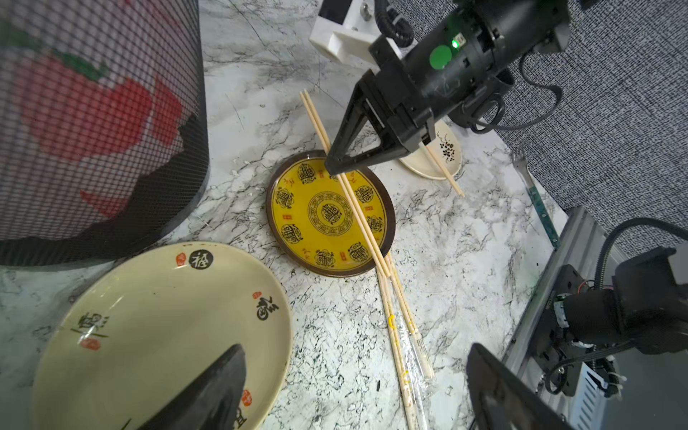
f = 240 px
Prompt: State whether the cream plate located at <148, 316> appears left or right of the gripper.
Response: Left

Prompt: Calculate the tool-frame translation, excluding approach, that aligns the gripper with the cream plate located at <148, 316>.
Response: Left 153 millimetres and down 54 millimetres

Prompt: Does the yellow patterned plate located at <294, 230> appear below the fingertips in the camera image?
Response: No

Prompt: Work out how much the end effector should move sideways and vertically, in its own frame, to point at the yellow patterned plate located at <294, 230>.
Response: Left 60 millimetres and down 36 millimetres

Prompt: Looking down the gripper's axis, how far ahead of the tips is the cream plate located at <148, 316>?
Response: 67 millimetres

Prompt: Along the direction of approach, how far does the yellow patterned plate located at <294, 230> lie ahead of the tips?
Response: 157 millimetres

